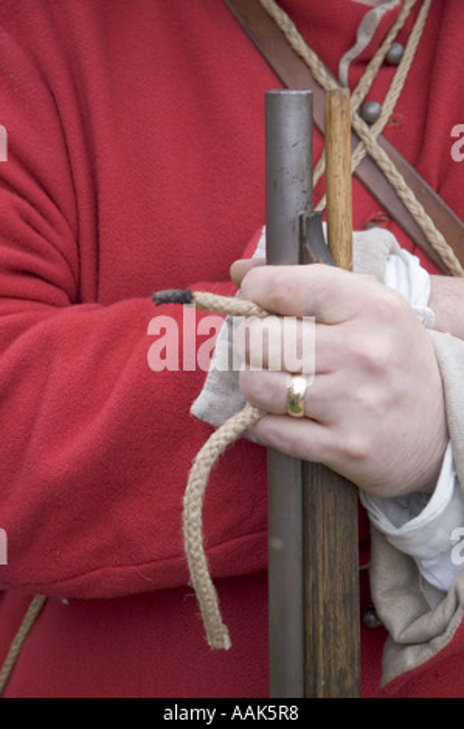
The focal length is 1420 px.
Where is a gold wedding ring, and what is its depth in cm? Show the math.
Location: (297, 396)
Edges: (294, 416), (298, 376)
Span in the image = √((298 − 294)² + (416 − 376)²) = 40 px
Actual span ≈ 2.2 cm
Distance = focal length × actual span ÷ span in the image = 1420 × 2.2 ÷ 40 = 78.1 cm
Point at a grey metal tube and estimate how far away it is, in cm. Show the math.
Location: (284, 467)
Edges: (284, 90), (284, 695)
Span in the image = 695 − 90 = 605 px
Actual span ≈ 33.6 cm
Distance = focal length × actual span ÷ span in the image = 1420 × 33.6 ÷ 605 = 78.9 cm
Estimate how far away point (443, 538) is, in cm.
83.6
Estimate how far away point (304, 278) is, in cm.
75.5
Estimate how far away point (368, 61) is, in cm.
97.6
